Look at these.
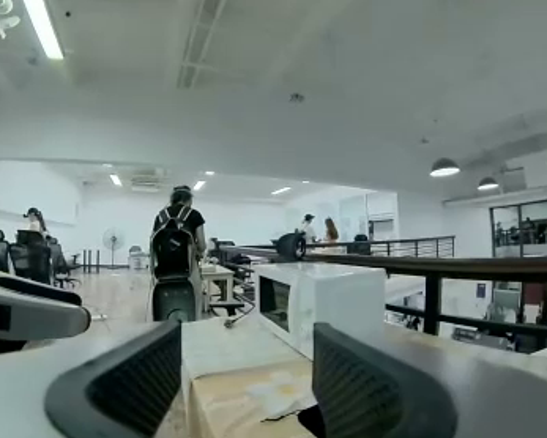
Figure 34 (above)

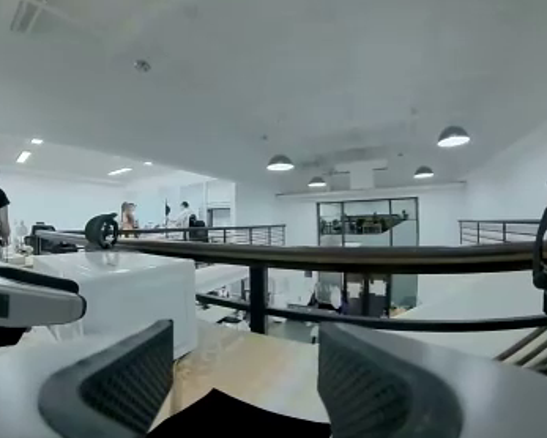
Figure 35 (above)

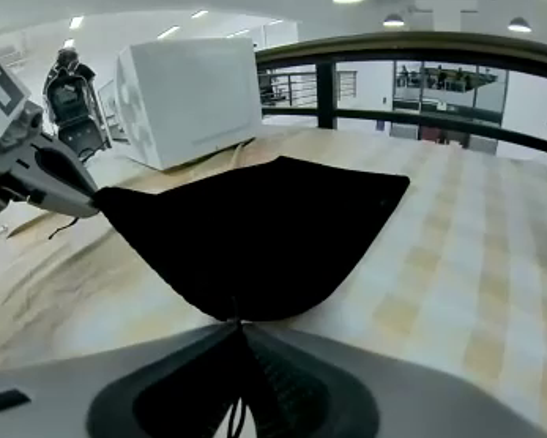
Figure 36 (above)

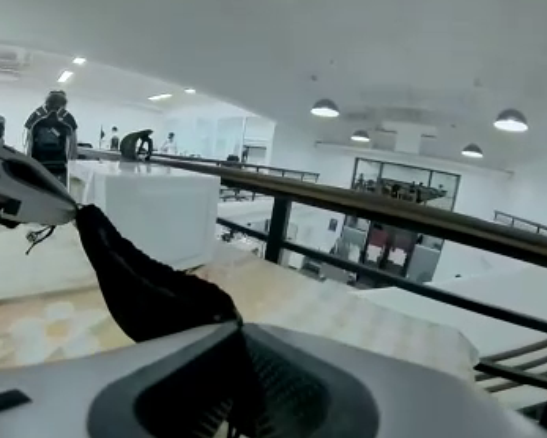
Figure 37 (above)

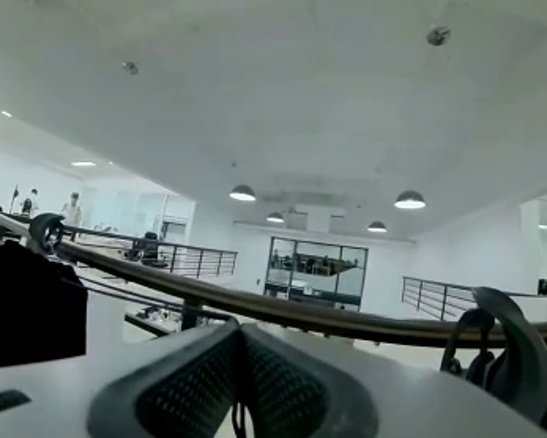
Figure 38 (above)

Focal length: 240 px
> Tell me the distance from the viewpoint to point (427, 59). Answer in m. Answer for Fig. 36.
0.49m
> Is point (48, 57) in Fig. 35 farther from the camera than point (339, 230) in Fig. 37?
No
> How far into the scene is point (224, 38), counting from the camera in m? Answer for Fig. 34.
2.30m
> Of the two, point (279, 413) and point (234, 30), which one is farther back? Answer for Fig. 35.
Point (234, 30)
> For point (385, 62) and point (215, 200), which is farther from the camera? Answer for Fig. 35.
Point (215, 200)
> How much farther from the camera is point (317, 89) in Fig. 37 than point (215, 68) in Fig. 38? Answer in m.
2.01m
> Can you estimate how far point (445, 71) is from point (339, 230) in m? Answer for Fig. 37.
4.82m
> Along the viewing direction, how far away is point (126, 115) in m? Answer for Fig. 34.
2.63m
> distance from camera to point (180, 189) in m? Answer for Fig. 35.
5.61m
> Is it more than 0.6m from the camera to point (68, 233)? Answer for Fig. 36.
No
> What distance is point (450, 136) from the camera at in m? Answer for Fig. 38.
3.19m
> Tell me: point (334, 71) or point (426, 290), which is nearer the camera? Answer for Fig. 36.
Point (426, 290)
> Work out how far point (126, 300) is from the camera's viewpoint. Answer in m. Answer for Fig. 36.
0.18m
